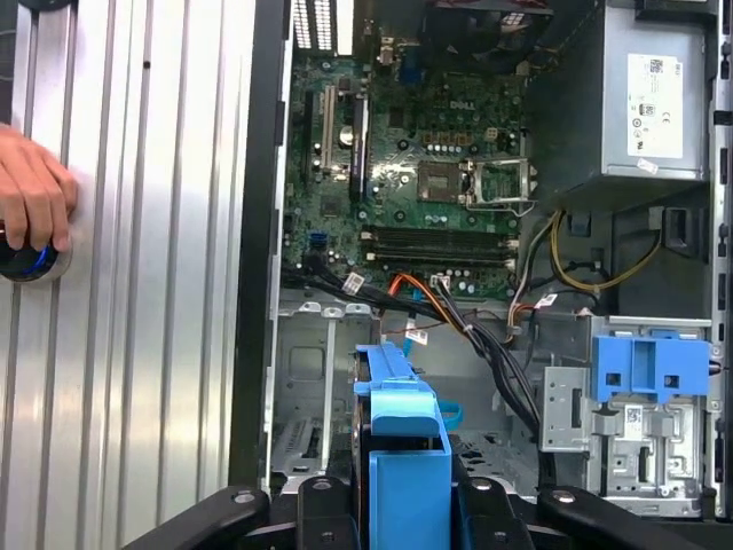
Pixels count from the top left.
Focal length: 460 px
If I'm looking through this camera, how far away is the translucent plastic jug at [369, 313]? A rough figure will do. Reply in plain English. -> I can't see the translucent plastic jug here.
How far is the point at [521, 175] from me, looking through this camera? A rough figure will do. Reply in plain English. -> Its depth is about 455 millimetres.
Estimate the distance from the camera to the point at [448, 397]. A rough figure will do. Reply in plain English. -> I'd estimate 482 millimetres.
